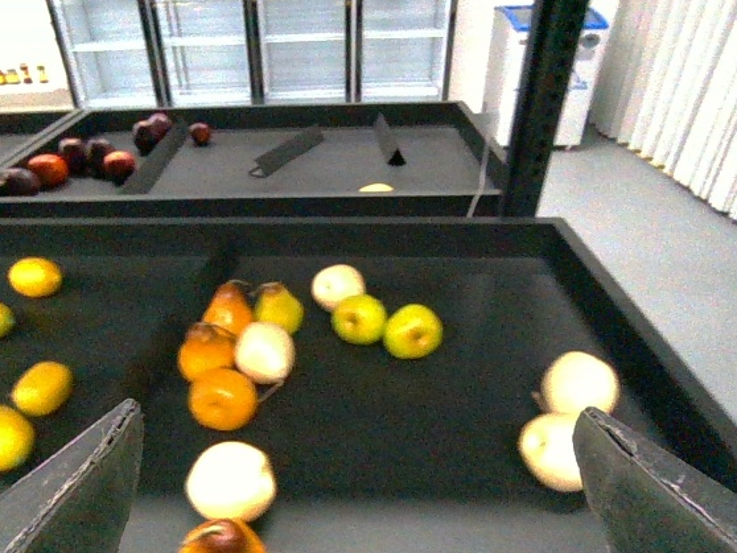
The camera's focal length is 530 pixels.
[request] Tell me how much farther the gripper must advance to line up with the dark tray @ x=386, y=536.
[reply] About 24.5 centimetres.
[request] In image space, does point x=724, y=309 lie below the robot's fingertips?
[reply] No.
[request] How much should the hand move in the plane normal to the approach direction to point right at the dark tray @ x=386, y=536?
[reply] You'd move 5.9 centimetres right and 37.0 centimetres down.
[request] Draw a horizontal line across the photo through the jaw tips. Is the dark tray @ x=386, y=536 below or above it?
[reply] In the photo, the dark tray @ x=386, y=536 is below the jaw tips.
